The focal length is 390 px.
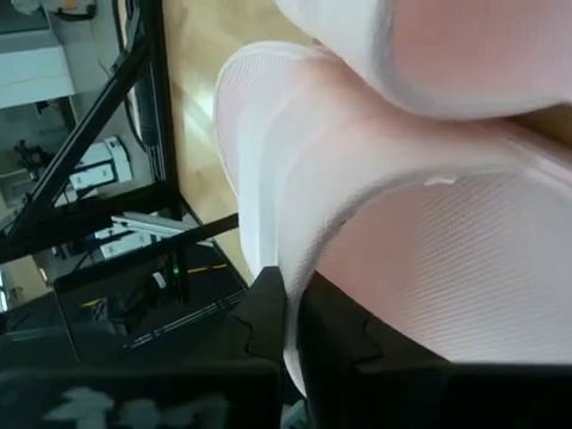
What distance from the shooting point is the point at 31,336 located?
0.63m

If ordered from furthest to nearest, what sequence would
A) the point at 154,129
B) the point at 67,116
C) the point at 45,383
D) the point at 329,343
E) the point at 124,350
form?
the point at 67,116 → the point at 124,350 → the point at 154,129 → the point at 329,343 → the point at 45,383

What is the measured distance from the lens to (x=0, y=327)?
2.019ft

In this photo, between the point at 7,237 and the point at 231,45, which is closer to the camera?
the point at 231,45

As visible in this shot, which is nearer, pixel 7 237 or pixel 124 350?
pixel 7 237

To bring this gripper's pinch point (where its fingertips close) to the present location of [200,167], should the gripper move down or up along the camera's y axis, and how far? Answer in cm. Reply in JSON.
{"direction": "up", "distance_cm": 7.8}

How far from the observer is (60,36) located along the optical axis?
3730mm

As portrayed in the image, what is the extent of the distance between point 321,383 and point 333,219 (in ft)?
0.12

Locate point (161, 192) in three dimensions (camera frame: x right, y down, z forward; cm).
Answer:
(-19.2, -3.4, 57.7)

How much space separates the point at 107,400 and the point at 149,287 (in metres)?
0.73

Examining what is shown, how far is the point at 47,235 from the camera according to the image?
49.7cm

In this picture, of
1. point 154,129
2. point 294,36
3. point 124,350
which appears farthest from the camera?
point 124,350

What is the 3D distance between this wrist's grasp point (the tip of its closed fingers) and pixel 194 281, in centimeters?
69.6

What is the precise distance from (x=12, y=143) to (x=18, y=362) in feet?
14.32

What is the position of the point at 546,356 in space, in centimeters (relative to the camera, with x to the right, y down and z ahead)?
(8.7, 4.8, 13.6)

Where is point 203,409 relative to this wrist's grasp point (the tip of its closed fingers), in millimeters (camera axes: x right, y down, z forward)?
(-8, -1, -75)

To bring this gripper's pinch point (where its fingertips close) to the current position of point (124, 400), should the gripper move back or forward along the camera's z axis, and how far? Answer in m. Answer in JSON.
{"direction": "back", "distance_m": 0.076}

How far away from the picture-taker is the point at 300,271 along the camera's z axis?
0.301 feet

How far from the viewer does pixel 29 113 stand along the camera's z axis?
13.182ft

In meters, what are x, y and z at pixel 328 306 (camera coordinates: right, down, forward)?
(0.008, 0.019, 0.079)

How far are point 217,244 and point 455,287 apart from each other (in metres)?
0.41

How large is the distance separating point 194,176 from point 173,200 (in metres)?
0.10

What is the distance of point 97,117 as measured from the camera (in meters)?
0.44

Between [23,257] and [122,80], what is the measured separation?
0.28 meters

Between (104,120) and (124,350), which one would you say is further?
(124,350)

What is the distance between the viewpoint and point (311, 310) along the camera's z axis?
80 mm

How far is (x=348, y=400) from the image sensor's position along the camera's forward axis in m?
0.06
